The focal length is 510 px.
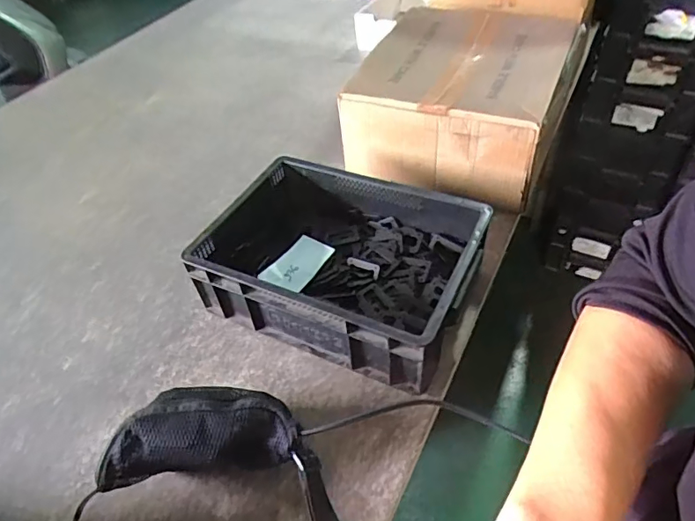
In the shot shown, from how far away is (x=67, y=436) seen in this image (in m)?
0.609

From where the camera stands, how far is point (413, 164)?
852mm

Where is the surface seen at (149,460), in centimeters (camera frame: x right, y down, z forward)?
(-19.0, 19.2, 48.7)

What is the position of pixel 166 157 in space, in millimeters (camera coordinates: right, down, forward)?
(-377, -215, 1061)

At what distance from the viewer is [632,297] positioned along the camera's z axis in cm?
30.6

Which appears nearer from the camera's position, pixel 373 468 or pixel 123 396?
pixel 373 468

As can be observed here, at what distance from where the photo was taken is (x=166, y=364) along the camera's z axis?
2.200 ft

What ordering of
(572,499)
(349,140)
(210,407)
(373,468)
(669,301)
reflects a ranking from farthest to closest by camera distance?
1. (349,140)
2. (373,468)
3. (210,407)
4. (669,301)
5. (572,499)

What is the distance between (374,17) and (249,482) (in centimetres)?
118.3

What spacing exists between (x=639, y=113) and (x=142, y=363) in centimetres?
131.2

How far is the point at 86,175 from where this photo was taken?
116.8 centimetres

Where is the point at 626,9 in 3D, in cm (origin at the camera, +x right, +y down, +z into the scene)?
(63.5, -57.2, 115.5)

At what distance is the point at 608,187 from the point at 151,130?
3.941 feet

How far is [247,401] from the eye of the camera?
1.682 ft

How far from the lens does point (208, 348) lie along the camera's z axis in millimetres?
690

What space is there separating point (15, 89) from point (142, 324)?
62.81 inches

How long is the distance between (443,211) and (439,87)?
0.808 ft

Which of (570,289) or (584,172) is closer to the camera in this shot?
(584,172)

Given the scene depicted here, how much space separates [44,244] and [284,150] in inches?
18.29

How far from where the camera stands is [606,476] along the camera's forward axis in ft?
0.799

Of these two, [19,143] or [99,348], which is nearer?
[99,348]

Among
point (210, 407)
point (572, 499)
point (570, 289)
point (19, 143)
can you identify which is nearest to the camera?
point (572, 499)

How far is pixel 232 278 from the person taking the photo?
61.7 centimetres
